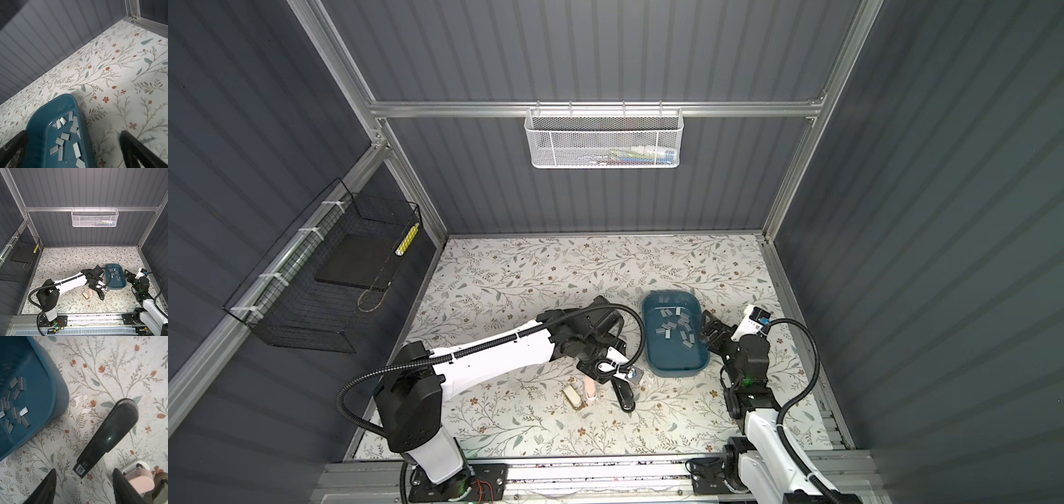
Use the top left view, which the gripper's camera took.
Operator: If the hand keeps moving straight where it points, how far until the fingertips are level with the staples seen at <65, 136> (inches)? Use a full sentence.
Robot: Looking down the gripper's axis, the fingertips are behind the staples seen at <65, 136> by 3.8in.
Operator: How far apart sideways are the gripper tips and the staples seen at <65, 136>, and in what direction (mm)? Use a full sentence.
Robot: Relative to the jaws, the side-to-side position of the staples seen at <65, 136> is 22mm to the left.
